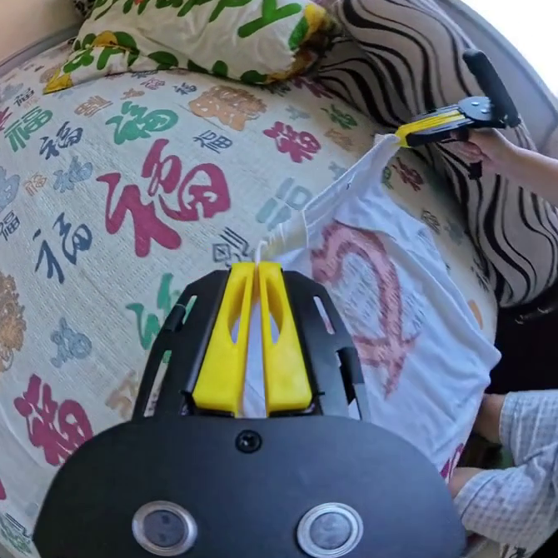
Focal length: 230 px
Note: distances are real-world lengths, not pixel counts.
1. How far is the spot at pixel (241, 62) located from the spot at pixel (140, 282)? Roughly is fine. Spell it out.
Sixty-one centimetres.
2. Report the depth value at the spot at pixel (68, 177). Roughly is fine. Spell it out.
Twenty-nine centimetres.
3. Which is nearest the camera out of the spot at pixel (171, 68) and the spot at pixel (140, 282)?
The spot at pixel (140, 282).
